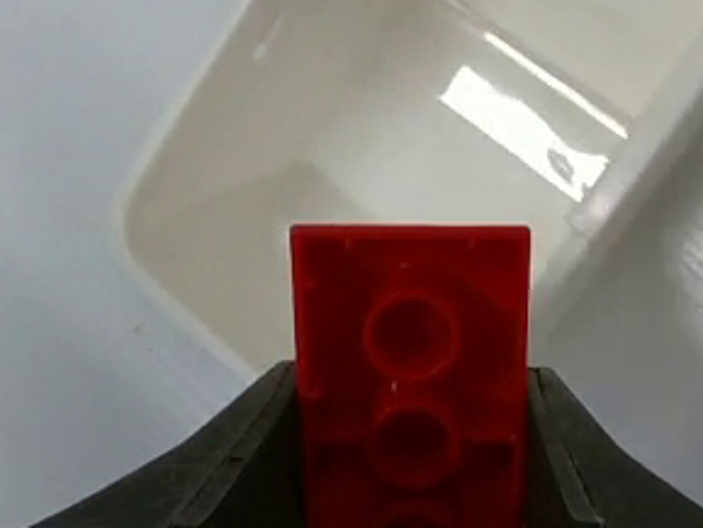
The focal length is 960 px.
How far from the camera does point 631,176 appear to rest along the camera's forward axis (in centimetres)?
17.9

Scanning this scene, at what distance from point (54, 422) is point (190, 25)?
0.133 meters

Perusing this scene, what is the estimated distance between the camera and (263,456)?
11.0 cm

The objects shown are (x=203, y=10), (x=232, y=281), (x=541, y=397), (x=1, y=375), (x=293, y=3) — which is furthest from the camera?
(x=1, y=375)

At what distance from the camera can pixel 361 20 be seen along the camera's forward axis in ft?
0.823

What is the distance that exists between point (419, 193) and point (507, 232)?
0.139 m

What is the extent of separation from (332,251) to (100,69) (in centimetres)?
21.0

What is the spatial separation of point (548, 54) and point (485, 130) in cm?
2.6

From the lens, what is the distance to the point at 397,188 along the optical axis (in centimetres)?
26.4

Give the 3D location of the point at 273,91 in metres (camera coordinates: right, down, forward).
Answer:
(-0.019, -0.044, 0.246)

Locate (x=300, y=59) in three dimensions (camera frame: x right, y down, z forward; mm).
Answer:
(-12, -52, 244)

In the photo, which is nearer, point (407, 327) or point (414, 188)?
point (407, 327)

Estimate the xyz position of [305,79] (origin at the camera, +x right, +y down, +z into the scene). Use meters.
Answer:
(-0.012, -0.048, 0.252)

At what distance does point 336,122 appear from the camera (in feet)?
0.886

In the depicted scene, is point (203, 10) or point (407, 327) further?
point (203, 10)

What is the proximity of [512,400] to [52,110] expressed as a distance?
236mm

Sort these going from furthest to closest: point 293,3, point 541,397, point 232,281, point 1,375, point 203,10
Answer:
point 1,375, point 203,10, point 232,281, point 293,3, point 541,397

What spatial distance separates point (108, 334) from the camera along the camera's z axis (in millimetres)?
309

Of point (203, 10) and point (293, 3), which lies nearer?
point (293, 3)

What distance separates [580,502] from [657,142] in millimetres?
106

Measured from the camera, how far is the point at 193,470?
0.102 m

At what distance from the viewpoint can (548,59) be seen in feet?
0.801

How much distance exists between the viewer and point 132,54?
1.006 ft
